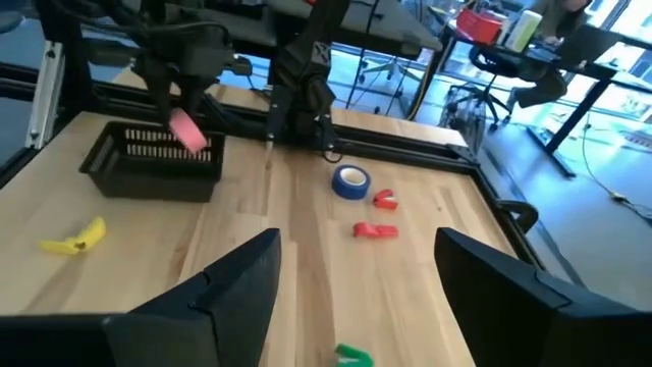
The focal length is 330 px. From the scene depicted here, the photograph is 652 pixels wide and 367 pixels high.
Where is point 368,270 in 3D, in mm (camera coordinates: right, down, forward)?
(48, 117, 445)

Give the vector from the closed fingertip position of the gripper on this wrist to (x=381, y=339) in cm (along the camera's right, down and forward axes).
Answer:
(4.5, 15.9, 26.5)

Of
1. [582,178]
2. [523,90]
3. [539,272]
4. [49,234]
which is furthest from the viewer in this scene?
[523,90]

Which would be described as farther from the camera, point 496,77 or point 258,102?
point 496,77

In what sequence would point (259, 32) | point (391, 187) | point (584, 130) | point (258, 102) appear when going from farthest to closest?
point (584, 130), point (259, 32), point (258, 102), point (391, 187)

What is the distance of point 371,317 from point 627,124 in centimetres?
493.7

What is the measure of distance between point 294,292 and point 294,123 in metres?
0.32

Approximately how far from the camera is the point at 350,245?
1.540 ft

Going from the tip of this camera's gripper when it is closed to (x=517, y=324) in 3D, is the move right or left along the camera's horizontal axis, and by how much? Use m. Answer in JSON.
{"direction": "right", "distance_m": 0.027}

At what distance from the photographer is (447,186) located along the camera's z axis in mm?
641

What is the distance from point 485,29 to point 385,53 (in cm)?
155.2

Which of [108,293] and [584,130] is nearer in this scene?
[108,293]

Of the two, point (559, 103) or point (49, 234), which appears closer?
point (49, 234)

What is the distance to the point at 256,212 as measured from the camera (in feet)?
1.54

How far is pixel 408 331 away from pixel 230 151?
0.39 m

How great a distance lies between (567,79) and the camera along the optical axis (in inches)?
112.02

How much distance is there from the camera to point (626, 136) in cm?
376.6

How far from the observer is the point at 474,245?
9.0 centimetres

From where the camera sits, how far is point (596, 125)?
12.323 ft

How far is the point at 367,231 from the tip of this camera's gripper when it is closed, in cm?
37.6

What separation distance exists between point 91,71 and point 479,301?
0.70 meters

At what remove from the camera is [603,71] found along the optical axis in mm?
2312

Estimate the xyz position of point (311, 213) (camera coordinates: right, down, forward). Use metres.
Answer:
(-0.032, 0.045, 0.496)

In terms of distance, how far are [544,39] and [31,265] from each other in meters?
2.84

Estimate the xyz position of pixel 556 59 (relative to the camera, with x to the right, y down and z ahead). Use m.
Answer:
(1.544, -0.855, 2.256)

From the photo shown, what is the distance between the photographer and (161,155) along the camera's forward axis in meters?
0.49

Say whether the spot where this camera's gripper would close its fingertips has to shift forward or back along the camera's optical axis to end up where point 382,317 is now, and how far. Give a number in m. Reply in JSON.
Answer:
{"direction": "forward", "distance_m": 0.287}
